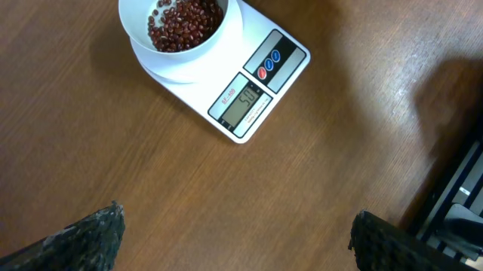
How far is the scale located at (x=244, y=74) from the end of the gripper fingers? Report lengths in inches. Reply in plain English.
Estimated at 9.7 inches.

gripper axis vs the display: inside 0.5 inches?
No

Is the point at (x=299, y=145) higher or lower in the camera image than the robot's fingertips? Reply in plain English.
In the camera image, the point at (x=299, y=145) appears higher than the robot's fingertips.

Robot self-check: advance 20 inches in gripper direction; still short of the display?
No

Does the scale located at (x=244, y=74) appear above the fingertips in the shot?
Yes.

